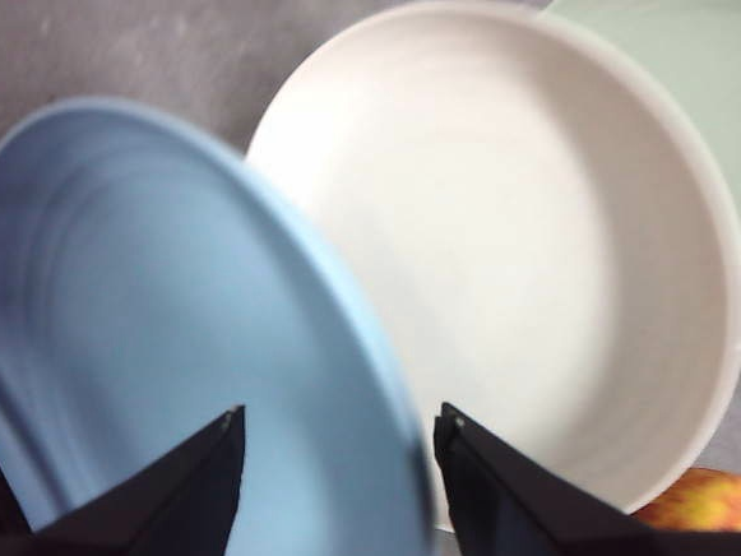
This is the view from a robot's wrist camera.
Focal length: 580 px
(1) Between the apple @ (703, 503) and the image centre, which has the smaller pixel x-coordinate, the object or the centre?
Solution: The centre
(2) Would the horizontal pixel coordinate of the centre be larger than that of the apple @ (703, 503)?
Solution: No
